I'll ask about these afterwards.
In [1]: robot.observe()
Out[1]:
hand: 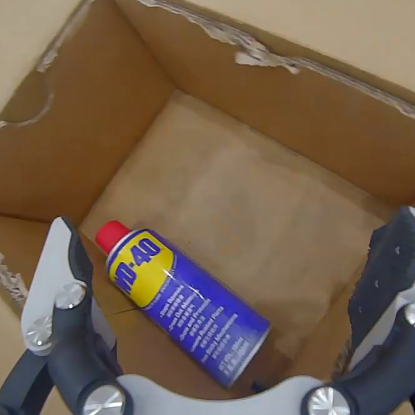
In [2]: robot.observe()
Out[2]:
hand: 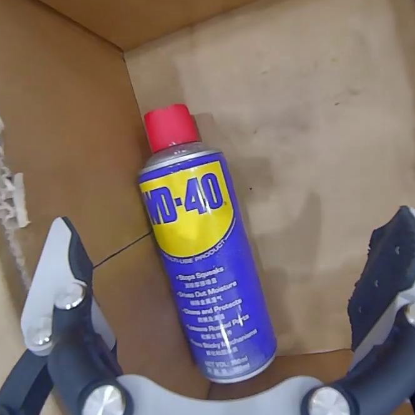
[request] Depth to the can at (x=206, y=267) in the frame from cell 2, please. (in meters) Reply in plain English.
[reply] It's 0.194 m away.
